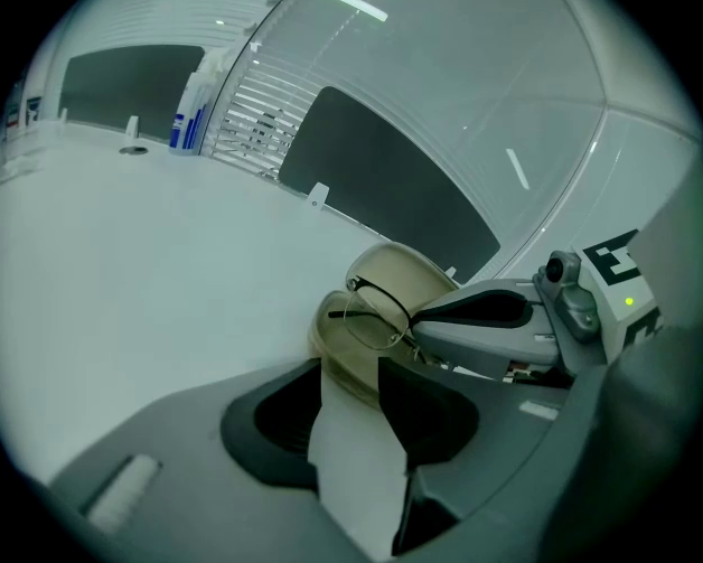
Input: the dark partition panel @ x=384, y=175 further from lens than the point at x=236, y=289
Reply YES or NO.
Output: YES
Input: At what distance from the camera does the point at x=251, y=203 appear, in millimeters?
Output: 232 mm
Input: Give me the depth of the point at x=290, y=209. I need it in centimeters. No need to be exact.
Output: 29 cm
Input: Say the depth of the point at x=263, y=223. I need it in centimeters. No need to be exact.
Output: 21 cm
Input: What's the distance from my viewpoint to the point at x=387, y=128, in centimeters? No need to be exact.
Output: 28 cm
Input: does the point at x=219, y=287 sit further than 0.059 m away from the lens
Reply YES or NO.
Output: YES
